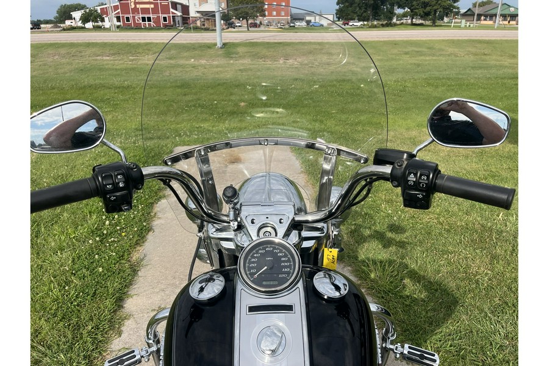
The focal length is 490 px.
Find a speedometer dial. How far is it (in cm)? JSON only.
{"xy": [269, 265], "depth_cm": 87.7}
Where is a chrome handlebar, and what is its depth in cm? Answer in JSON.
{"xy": [298, 218], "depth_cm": 99.7}
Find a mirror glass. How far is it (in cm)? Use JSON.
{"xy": [468, 124], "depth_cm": 106.5}
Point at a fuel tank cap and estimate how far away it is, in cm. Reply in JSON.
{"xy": [207, 287], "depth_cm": 86.9}
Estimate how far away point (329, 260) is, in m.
1.108
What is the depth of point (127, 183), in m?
0.922
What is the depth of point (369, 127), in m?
1.203
